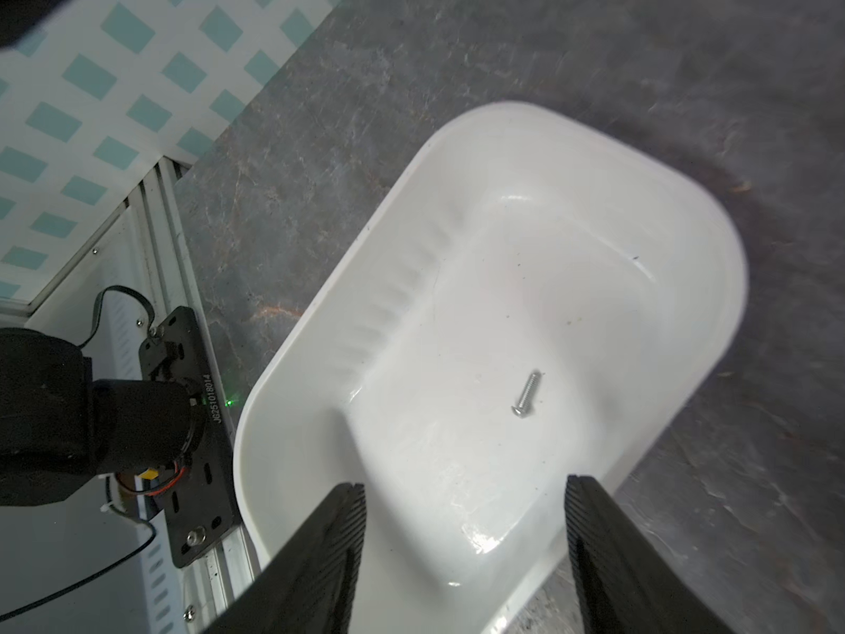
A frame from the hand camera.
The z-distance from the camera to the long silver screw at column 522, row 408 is 8.0 in.
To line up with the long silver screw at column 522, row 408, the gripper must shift right.
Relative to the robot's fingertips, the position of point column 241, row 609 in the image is lower.
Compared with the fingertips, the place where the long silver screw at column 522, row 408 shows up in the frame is higher.
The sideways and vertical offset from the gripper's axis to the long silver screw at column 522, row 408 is 1.3 in to the right and 2.0 in down.
